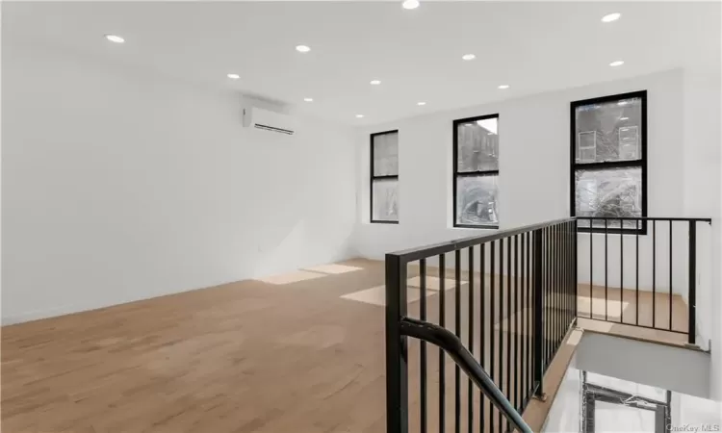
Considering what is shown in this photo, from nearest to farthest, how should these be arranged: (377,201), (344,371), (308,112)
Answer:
(344,371)
(308,112)
(377,201)

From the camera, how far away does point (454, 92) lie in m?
5.19

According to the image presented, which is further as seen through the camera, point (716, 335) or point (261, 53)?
point (261, 53)

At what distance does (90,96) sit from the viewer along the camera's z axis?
3.88 meters

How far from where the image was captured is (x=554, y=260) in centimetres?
260

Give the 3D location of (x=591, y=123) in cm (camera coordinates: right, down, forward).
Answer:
(316, -127, 503)

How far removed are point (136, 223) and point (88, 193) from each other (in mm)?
570

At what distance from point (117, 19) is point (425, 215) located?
5.03m

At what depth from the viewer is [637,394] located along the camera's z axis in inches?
224

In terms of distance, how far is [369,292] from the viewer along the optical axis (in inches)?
184

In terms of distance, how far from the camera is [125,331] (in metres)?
3.23

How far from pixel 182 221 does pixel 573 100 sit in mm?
5475

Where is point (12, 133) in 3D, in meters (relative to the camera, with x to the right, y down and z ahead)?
(-3.21, -0.77, 3.38)

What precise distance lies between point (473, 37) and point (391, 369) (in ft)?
10.9

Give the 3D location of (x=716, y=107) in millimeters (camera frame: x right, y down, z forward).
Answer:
(2909, -893, 2996)

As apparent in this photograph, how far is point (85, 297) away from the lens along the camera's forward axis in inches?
152

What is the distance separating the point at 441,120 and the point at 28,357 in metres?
5.93

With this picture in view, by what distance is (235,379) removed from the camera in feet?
7.59

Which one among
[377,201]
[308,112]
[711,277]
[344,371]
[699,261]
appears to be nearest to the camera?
[344,371]

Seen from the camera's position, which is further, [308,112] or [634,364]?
[308,112]

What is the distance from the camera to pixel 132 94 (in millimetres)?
4203

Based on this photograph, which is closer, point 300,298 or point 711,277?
point 711,277

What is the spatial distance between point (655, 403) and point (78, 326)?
759cm
